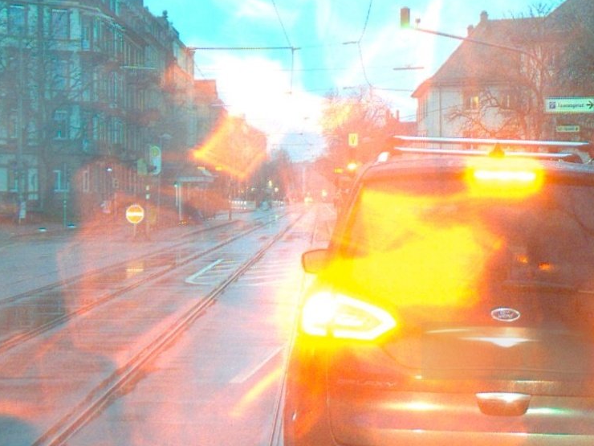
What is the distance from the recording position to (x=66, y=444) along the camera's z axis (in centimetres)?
853

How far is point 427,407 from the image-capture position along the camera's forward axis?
508 cm

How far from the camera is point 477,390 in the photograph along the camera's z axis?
5.11 metres

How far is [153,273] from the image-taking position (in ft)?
156

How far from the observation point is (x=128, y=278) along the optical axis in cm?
4736

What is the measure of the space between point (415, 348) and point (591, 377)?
705mm

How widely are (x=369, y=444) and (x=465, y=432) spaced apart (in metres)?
0.38

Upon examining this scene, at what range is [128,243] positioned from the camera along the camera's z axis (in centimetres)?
4742

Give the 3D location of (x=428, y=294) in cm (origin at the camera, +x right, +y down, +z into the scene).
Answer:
(53, 27, 519)

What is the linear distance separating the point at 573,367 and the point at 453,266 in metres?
0.61

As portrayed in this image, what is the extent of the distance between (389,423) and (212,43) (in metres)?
43.1

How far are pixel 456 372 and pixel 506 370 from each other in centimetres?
20

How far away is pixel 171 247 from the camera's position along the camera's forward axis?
156 feet

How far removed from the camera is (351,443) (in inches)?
204

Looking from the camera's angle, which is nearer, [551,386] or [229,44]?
[551,386]

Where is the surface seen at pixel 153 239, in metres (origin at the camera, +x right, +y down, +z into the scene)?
(-5.12, 0.54, 47.74)

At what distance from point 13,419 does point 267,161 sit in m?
38.5

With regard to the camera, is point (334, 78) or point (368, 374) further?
point (334, 78)

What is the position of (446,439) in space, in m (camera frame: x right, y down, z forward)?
(0.59, 0.82, 5.11)

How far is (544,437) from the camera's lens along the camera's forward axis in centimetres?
502
